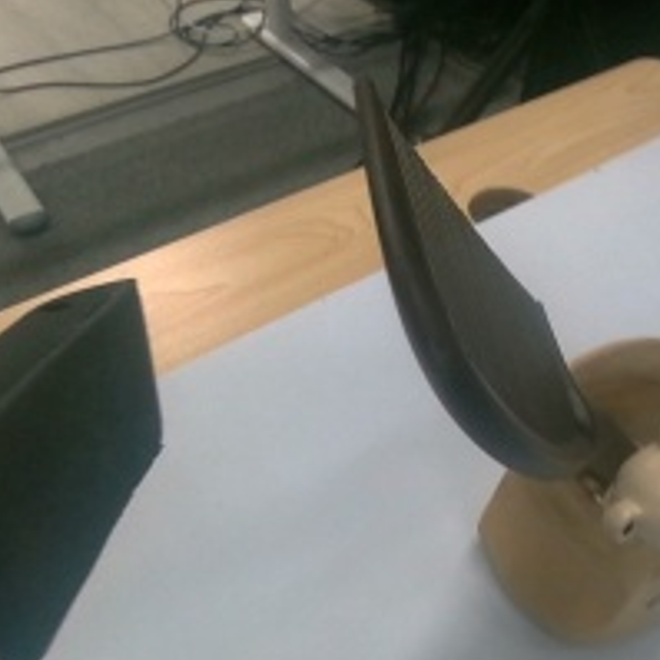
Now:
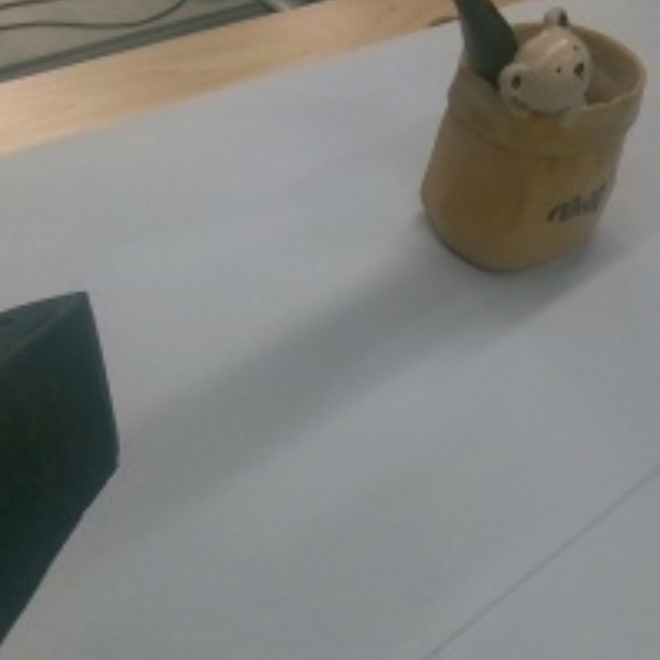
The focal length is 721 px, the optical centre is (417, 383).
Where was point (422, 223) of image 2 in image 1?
[480, 561]
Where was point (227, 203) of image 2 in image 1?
[243, 538]
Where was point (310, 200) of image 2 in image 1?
[343, 525]
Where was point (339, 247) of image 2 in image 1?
[382, 605]
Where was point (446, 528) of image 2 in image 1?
out of view
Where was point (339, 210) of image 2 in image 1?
[380, 540]
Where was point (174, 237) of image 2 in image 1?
[178, 601]
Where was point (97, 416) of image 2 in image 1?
on the gripper
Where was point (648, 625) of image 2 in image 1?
out of view
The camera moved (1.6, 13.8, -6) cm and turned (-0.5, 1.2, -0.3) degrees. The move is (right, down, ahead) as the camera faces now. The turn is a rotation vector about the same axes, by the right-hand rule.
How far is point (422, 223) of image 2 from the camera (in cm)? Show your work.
Same point in image 1: (480, 561)
Lens distortion: small
With the camera's turn undone = (480, 561) rotated by (0.5, -1.2, 0.3) degrees = (464, 554)
Parallax in y = 554 - 223 = 331 px
Pixels from centre = 554 - 383 = 171 px
Depth = (focal length · move down - pixels from centre · move ahead) / parallax = (721 · 13.8 - 171 · (-6)) / 331 = (9949.8 - (-1026)) / 331 = 10975.8 / 331 = 33.2 cm
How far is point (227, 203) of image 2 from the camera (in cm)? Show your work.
Same point in image 1: (243, 538)
Lens distortion: small
With the camera's turn undone = (243, 538) rotated by (0.5, -1.2, 0.3) degrees = (226, 531)
Parallax in y = 531 - 203 = 328 px
Pixels from centre = 531 - 383 = 148 px
Depth = (focal length · move down - pixels from centre · move ahead) / parallax = (721 · 13.8 - 148 · (-6)) / 328 = (9949.8 - (-888)) / 328 = 10837.8 / 328 = 33.0 cm
